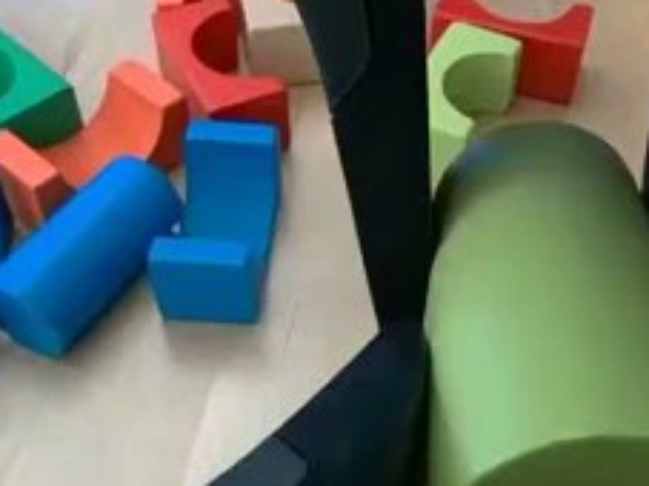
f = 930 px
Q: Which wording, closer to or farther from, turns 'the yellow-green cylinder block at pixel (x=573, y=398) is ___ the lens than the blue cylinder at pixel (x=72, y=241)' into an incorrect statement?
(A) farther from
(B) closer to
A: (A) farther from
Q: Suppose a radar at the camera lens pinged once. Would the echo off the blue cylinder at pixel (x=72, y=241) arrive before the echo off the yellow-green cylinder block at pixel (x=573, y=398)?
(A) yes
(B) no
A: (B) no
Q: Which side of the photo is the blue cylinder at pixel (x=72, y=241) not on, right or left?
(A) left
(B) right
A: (B) right
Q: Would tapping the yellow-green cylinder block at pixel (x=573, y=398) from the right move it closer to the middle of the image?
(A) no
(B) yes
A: (B) yes
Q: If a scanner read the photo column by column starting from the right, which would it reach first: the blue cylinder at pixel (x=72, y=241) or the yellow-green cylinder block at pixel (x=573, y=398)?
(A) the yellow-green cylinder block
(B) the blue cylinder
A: (A) the yellow-green cylinder block
